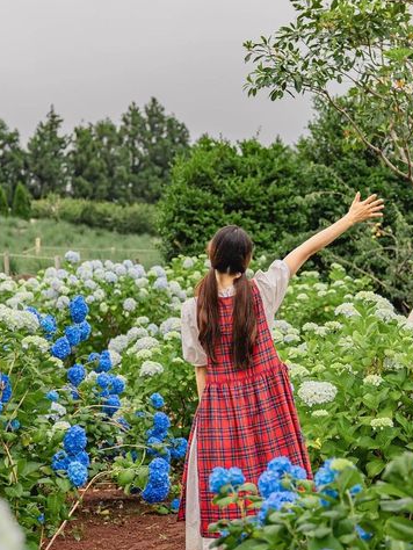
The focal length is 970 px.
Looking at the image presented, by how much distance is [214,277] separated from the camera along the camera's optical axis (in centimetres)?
375

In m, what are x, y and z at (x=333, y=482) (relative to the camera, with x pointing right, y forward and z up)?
(0.23, 1.79, -0.38)

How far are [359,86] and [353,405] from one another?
253 cm

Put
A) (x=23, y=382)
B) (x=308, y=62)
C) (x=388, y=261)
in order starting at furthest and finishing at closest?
1. (x=388, y=261)
2. (x=308, y=62)
3. (x=23, y=382)

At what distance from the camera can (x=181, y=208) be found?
9834 mm

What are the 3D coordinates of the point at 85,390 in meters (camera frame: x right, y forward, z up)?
(-0.54, 4.33, -0.51)

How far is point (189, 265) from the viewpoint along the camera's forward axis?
757 cm

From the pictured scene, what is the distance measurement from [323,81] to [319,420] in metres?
2.62

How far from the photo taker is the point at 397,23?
5.31 metres

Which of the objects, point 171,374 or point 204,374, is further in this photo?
point 171,374

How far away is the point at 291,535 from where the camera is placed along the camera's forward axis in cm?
178

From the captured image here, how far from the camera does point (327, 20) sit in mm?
5391

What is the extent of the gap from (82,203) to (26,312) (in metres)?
26.4

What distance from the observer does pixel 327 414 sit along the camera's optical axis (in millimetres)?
3483

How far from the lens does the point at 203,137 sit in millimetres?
10508

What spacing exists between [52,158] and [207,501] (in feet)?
110

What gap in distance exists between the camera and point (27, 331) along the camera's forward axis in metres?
3.46

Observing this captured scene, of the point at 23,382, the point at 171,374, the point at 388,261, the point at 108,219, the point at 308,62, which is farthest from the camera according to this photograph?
the point at 108,219

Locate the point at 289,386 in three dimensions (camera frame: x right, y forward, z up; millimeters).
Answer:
(320, 3749, -430)

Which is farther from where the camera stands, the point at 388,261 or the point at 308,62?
the point at 388,261

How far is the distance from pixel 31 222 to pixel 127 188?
14192 millimetres

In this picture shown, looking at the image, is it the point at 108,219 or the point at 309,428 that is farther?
the point at 108,219

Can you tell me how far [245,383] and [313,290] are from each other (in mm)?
3255
